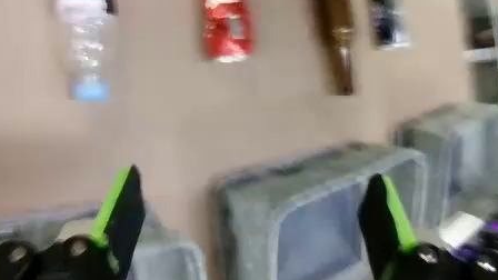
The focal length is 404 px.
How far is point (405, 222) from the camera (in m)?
0.107
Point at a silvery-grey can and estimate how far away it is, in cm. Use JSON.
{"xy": [384, 14], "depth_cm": 62.4}
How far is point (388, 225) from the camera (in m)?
0.111
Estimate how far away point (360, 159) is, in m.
0.494
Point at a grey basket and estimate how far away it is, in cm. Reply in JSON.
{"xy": [453, 138], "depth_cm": 56.2}
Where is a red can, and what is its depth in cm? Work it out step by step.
Pixel: (225, 21)
Endpoints: (203, 8), (246, 3)
Size in the image = √((246 − 203)² + (8 − 3)²) = 43 px
Real size ≈ 4.9 cm
Depth = focal length × real size / size in the image = 404 × 4.9 / 43 = 46.0 cm
